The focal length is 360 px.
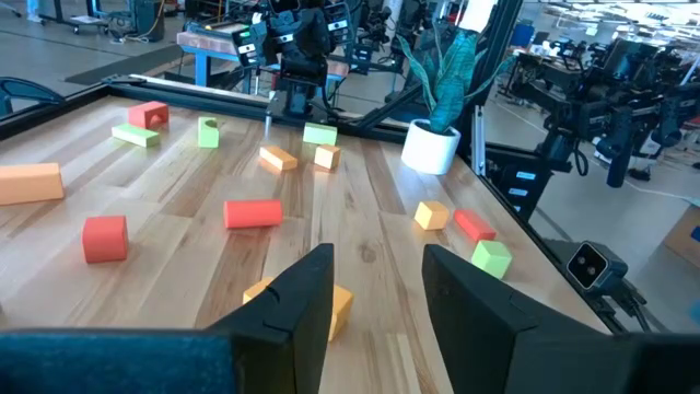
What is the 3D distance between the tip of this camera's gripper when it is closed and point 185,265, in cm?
28.1

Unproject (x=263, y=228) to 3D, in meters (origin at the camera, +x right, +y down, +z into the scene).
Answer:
(-0.102, 0.032, 0.406)

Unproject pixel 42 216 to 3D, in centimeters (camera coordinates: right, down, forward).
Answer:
(-31.1, 1.6, 35.1)

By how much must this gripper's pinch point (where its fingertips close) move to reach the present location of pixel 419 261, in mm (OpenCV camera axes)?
(68, 52, 303)

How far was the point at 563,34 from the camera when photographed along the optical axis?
3.94 m

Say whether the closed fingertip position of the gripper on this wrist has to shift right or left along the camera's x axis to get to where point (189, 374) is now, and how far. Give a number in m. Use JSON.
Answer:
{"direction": "left", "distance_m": 0.027}

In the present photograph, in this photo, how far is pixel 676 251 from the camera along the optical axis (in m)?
2.69

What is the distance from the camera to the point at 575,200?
3189 mm

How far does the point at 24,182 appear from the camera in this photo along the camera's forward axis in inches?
13.89

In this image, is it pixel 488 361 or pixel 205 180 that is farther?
pixel 205 180

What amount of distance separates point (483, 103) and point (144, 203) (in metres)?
0.64

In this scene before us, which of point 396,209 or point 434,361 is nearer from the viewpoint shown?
point 434,361

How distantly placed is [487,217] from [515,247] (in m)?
0.08

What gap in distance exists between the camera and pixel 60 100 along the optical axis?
22.02 inches

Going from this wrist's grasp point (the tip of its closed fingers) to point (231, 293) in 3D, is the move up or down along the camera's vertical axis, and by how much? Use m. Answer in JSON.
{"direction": "down", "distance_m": 0.064}

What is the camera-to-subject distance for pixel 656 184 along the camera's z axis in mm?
4030

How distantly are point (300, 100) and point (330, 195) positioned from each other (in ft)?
0.98

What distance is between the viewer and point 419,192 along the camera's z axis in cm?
58.0

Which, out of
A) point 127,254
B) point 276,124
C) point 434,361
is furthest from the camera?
point 276,124

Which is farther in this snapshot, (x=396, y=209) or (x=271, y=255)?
(x=396, y=209)

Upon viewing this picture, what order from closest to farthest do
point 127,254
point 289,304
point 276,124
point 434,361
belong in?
point 289,304
point 434,361
point 127,254
point 276,124

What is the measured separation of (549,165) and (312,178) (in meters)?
0.60

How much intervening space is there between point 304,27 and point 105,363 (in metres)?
0.55

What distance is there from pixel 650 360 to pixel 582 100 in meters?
0.91

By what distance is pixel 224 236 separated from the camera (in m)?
0.38

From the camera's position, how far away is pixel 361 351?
0.29 meters

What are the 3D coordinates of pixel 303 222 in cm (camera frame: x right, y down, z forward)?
(-6.0, 2.8, 43.4)
